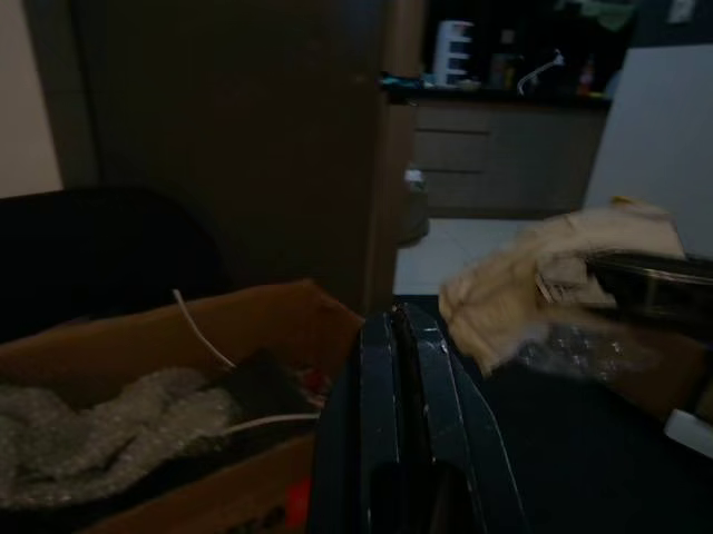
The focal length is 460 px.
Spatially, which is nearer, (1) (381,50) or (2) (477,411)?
(2) (477,411)

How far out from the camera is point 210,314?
2.090 feet

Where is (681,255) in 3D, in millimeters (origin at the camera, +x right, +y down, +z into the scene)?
(129, -4, 182)

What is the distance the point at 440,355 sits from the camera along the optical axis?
0.080m

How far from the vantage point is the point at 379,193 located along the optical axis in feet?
2.620

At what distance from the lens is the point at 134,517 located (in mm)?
362

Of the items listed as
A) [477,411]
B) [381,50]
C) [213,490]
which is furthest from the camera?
[381,50]

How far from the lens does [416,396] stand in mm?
75

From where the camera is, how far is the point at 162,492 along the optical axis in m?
0.381

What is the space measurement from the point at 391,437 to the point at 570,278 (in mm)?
156

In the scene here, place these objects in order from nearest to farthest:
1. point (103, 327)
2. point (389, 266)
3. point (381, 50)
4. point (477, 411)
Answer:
point (477, 411) < point (103, 327) < point (381, 50) < point (389, 266)

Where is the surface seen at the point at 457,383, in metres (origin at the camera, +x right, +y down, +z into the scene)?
(0.016, 0.019, 0.075)

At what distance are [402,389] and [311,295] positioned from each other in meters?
0.661

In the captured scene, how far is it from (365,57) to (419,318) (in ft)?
2.276

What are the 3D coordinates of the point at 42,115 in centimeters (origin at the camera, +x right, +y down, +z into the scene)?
(-42.3, -20.1, 60.1)

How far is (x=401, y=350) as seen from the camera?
0.280ft

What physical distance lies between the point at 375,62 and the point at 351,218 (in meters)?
0.258

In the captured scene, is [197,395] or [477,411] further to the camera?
[197,395]

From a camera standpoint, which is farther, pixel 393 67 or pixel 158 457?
pixel 393 67

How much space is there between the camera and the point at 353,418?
7.3 centimetres

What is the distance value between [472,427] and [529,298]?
156mm

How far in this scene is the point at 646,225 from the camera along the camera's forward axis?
0.188m

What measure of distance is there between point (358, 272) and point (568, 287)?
658mm
